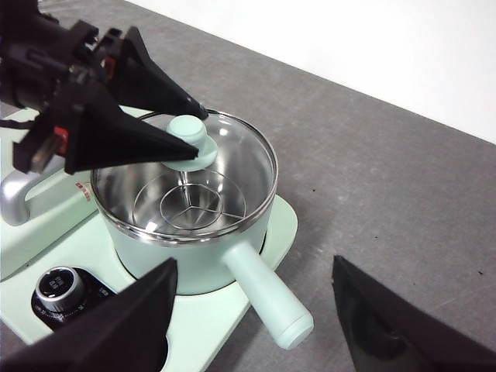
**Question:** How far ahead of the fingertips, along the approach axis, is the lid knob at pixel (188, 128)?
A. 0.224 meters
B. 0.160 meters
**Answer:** B

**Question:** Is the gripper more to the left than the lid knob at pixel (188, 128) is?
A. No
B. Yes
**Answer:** A

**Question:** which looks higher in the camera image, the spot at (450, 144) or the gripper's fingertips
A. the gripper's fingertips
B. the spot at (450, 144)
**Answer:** B

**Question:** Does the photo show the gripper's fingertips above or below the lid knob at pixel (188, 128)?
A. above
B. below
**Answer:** B

